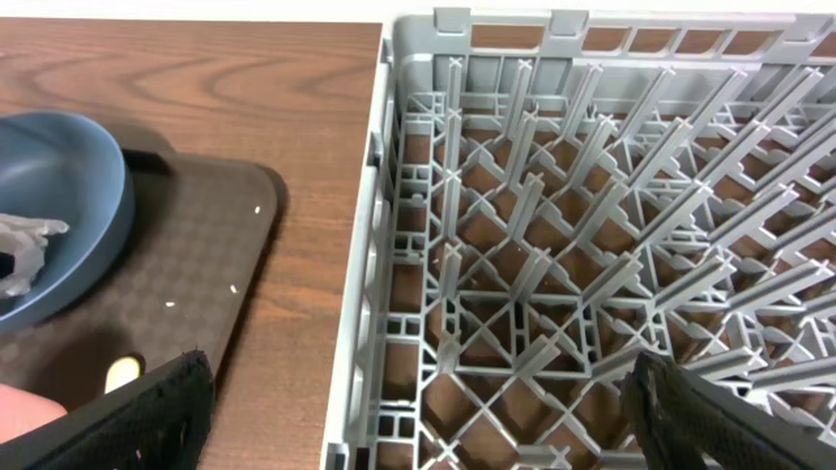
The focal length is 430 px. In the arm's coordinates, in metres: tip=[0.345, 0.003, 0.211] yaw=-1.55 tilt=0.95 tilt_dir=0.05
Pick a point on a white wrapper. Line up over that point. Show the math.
White wrapper: at (24, 233)
Going straight down, the gripper lands at: (426, 443)
Error right in the picture ≈ -0.305 m
Error up in the picture ≈ 0.138 m
Picture right, in the arm's axes = (cos(yaw), sin(yaw)) = (cos(-1.55), sin(-1.55)) = (0.021, -1.000)
Picture up, in the arm's axes = (-sin(yaw), cos(yaw)) = (1.000, 0.021)
Move = error right × picture right + error up × picture up = -0.305 × (0.021, -1.000) + 0.138 × (1.000, 0.021) = (0.132, 0.308) m
Goal = tip + move = (0.345, 0.003) + (0.132, 0.308) = (0.477, 0.311) m
Length of the move = √(0.132² + 0.308²) = 0.335 m
Already lined up (within 0.02 m)? 0.335 ≥ 0.02, so no
